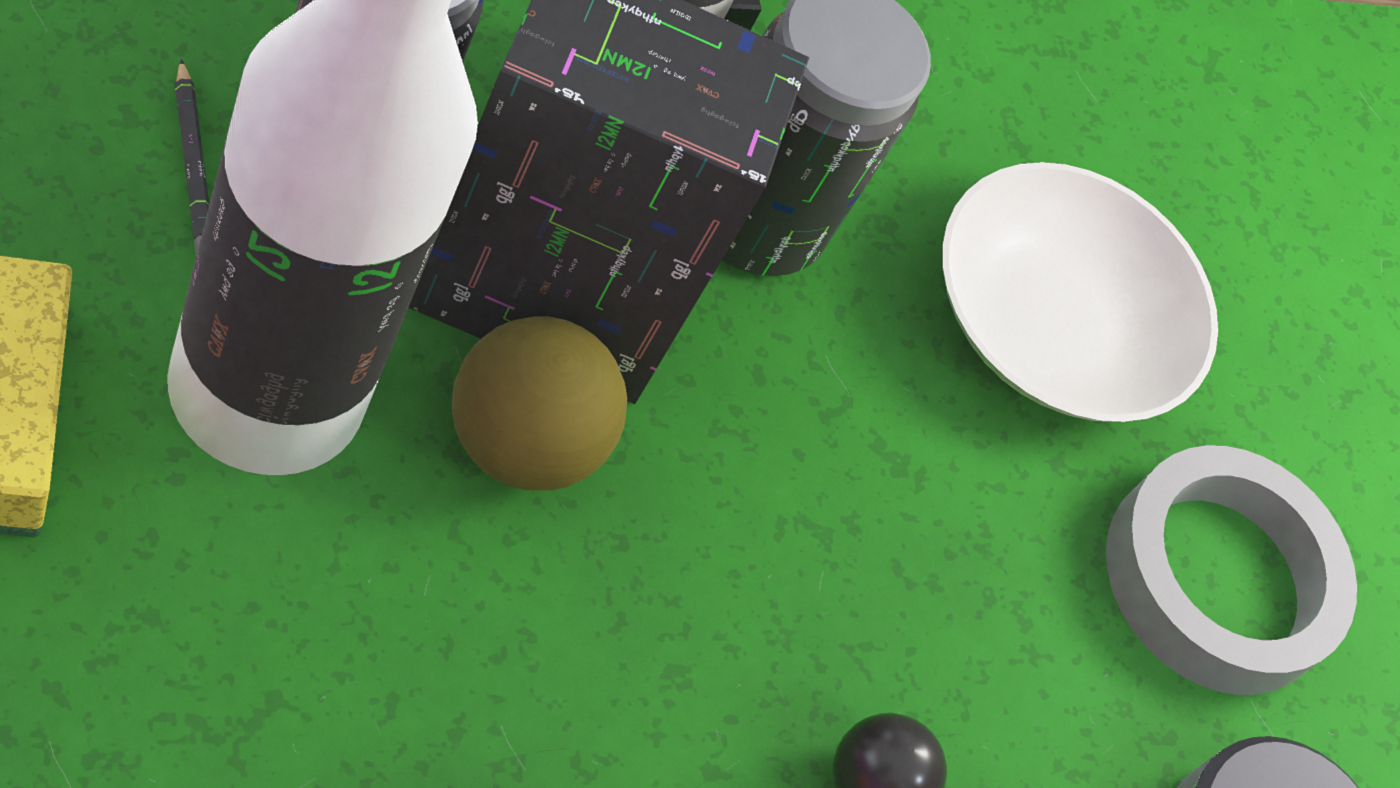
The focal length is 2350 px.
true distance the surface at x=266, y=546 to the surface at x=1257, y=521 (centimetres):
42.9
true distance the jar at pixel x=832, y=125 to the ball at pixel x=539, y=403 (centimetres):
16.1
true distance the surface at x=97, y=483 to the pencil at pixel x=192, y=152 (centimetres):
15.0
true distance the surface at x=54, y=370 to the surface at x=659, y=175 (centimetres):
22.7
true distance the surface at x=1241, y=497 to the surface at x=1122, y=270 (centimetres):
11.8
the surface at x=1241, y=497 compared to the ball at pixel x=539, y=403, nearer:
ball at pixel x=539, y=403
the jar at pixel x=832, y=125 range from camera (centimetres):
91.1
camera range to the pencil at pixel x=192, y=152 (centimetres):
93.5
